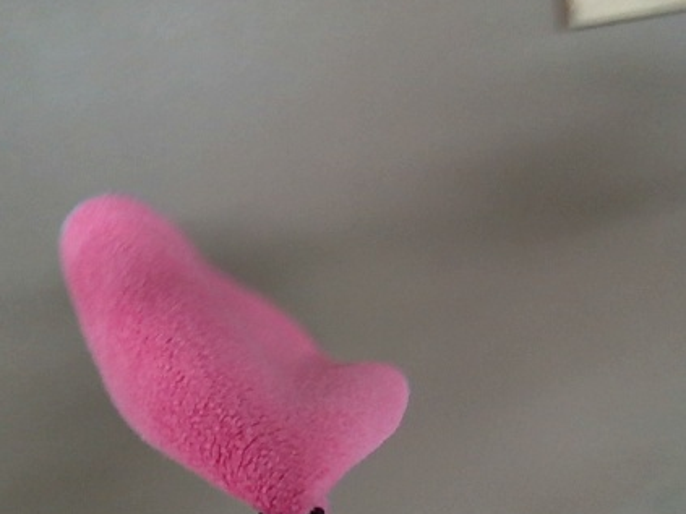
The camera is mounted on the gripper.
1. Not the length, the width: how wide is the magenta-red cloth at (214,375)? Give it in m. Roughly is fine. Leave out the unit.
0.05
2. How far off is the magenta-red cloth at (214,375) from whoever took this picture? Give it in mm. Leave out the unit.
150
